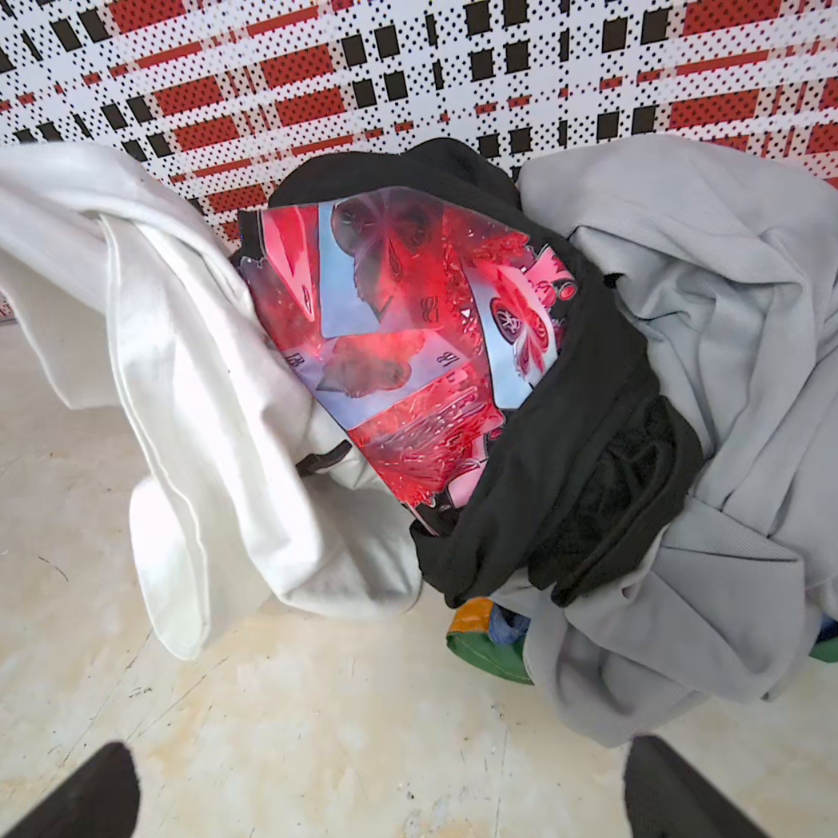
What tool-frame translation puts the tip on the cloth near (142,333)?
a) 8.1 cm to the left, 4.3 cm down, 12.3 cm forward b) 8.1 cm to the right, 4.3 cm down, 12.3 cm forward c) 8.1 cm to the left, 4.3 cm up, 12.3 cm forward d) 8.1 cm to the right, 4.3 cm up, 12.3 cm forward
c
